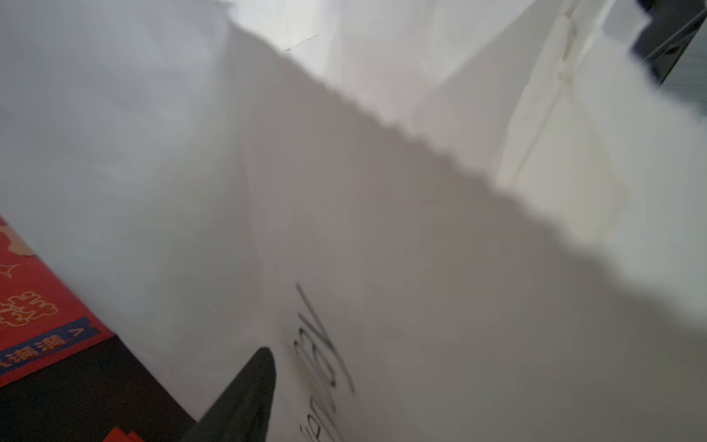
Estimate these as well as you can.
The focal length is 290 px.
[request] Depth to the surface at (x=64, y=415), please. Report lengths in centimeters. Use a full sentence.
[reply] Along the camera's viewing axis, the surface at (x=64, y=415) is 22.6 centimetres out.
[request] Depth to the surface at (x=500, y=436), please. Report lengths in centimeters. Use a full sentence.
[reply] Along the camera's viewing axis, the surface at (x=500, y=436) is 6.4 centimetres out.
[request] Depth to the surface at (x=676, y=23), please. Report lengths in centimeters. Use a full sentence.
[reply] Along the camera's viewing axis, the surface at (x=676, y=23) is 13.9 centimetres out.
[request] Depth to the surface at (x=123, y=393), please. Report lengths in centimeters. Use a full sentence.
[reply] Along the camera's viewing axis, the surface at (x=123, y=393) is 23.8 centimetres out.
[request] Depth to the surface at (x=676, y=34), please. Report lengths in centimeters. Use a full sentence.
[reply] Along the camera's viewing axis, the surface at (x=676, y=34) is 14.6 centimetres out.
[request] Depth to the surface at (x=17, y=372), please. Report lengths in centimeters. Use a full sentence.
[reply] Along the camera's viewing axis, the surface at (x=17, y=372) is 23.3 centimetres out.
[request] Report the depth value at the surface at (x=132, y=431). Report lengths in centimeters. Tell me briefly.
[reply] The camera depth at the surface at (x=132, y=431) is 22.2 centimetres.
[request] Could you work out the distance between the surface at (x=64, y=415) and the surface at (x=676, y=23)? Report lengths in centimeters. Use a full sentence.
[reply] distance from the surface at (x=64, y=415) to the surface at (x=676, y=23) is roughly 45.1 centimetres
